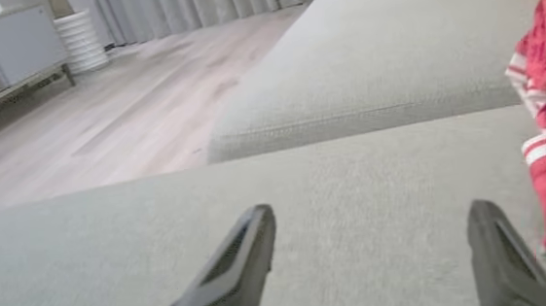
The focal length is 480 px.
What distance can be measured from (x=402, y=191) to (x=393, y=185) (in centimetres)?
1.2

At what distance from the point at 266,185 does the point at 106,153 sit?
60.93 inches

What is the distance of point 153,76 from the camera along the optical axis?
2.76m

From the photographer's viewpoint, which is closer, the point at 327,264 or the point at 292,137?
the point at 327,264

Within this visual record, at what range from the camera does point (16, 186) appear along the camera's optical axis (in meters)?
1.79

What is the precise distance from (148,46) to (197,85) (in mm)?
1630

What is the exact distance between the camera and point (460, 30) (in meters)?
0.65

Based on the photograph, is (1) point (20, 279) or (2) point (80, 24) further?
(2) point (80, 24)

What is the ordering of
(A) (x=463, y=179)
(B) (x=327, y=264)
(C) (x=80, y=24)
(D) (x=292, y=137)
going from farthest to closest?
(C) (x=80, y=24) > (D) (x=292, y=137) > (A) (x=463, y=179) > (B) (x=327, y=264)

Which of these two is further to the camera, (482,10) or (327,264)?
(482,10)

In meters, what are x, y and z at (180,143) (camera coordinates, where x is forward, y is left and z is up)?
(1.683, 0.298, 0.030)

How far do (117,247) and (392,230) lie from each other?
19.6 cm

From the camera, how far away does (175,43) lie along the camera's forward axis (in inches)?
138.69

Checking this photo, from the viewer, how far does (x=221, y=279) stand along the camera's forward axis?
3.55 inches

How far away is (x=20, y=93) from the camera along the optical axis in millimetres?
3375

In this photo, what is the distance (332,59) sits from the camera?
702 millimetres

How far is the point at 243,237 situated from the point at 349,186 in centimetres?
23.3

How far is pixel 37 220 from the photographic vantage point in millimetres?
466

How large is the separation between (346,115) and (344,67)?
0.10 metres

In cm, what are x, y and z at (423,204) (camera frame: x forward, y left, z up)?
(27.9, -9.1, -3.1)

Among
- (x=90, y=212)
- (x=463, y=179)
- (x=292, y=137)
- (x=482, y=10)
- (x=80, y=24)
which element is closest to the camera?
(x=463, y=179)

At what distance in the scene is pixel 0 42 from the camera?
2.67 m

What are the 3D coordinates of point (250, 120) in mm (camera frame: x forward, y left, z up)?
(647, 27, 41)
